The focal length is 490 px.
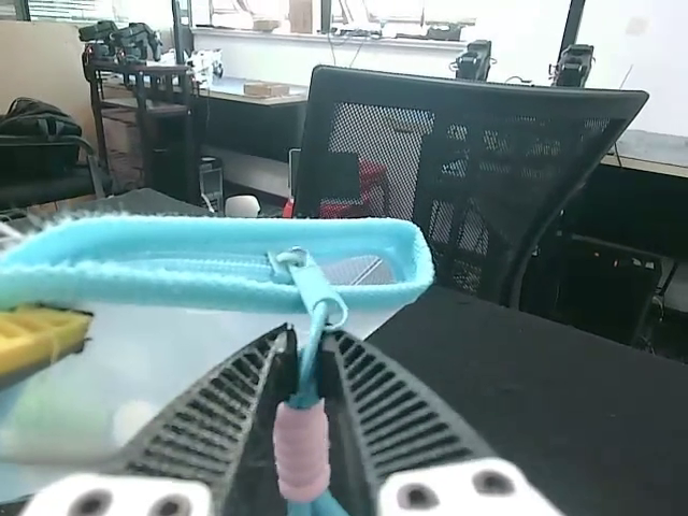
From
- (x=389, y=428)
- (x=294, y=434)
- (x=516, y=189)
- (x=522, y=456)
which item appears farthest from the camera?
(x=516, y=189)

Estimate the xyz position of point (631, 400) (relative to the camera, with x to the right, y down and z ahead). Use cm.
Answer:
(20.5, 10.2, 33.9)

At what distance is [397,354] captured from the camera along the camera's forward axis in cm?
37.2

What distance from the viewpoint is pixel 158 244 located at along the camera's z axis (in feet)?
0.431

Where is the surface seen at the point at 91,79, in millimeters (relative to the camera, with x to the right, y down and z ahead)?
(-1061, -762, 2124)

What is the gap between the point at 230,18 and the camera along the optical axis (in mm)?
2528

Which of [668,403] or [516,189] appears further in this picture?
[516,189]

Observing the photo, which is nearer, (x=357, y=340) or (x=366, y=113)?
(x=357, y=340)

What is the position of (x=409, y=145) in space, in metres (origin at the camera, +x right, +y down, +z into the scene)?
(0.098, -0.147, 0.659)

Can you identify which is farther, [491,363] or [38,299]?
[491,363]

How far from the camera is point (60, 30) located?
2031 millimetres

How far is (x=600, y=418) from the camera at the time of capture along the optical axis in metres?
0.324

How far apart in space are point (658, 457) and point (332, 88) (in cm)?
53.3

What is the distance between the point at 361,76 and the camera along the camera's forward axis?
2.082 ft

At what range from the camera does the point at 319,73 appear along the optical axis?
64.6 cm

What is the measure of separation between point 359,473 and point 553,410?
29.0cm

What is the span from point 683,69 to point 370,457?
1.942 meters

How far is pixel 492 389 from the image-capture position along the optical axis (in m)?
0.343

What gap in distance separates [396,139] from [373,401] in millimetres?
597

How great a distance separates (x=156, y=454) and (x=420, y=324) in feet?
1.112

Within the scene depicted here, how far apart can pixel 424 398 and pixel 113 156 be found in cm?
243.7

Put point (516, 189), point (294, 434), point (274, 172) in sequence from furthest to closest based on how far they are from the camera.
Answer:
point (274, 172)
point (516, 189)
point (294, 434)

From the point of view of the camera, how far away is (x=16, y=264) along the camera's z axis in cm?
11.0
